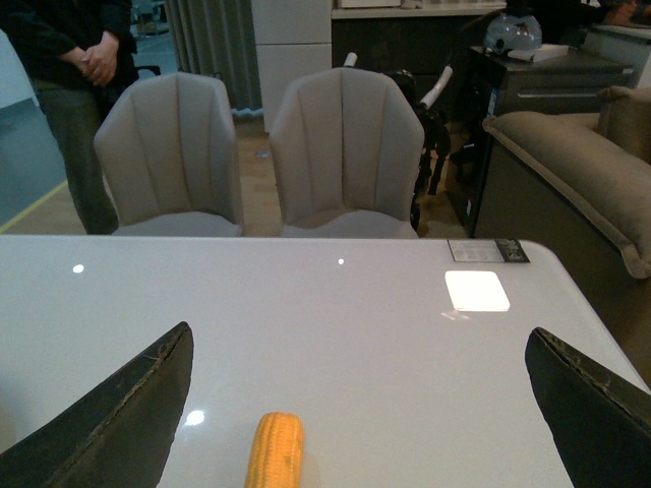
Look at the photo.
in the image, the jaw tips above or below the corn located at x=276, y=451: above
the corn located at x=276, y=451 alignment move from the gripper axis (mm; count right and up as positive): -53, -270
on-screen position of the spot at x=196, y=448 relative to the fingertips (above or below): below
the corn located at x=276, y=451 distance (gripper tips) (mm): 311
